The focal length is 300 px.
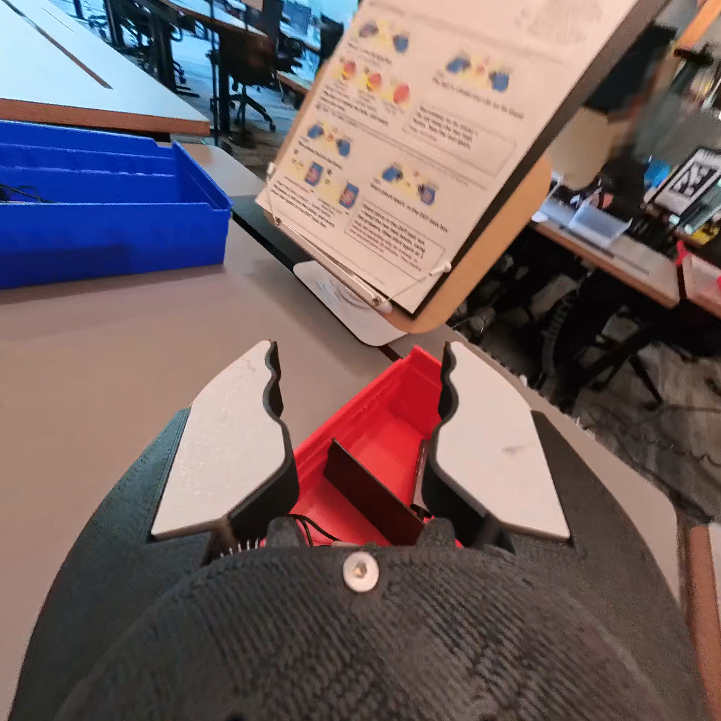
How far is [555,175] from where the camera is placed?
126.7 centimetres

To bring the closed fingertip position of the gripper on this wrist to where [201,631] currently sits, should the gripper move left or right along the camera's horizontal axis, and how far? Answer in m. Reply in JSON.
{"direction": "left", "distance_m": 0.023}

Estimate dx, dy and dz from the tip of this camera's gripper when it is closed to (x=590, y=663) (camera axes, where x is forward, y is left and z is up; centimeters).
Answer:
(-10.4, -3.1, -4.9)

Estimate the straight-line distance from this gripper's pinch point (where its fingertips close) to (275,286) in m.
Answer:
0.40

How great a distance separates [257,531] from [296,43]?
628.0cm

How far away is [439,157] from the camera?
34.4 cm

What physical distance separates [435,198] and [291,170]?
0.21 metres

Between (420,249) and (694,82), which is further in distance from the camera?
(694,82)

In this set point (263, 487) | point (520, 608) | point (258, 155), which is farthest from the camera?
point (258, 155)

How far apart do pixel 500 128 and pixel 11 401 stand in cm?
54.3

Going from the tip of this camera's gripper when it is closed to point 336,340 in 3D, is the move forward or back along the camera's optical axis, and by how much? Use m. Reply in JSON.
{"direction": "forward", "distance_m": 0.312}

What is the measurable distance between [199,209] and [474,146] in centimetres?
34.7

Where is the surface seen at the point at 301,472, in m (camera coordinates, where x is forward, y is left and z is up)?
(0.248, 0.048, -0.092)

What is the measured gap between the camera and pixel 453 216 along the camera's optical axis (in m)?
0.34

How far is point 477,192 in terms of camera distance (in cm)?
33.1

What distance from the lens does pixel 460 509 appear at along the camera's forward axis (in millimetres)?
68

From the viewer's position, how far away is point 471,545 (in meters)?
0.07

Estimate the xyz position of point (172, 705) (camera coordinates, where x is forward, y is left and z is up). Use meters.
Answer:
(0.038, 0.023, -0.043)

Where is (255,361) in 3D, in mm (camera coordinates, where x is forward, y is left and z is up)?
(110, 38, 0)

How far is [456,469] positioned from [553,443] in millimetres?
29

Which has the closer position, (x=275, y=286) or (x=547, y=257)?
(x=275, y=286)

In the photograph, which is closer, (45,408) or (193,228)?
(45,408)

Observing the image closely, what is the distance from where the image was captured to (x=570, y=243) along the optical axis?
1243 millimetres

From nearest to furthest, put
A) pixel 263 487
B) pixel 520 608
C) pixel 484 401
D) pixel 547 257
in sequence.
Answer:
pixel 520 608
pixel 263 487
pixel 484 401
pixel 547 257

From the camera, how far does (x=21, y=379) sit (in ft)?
0.94

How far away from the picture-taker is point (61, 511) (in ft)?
0.77

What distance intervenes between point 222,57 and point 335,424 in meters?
3.81
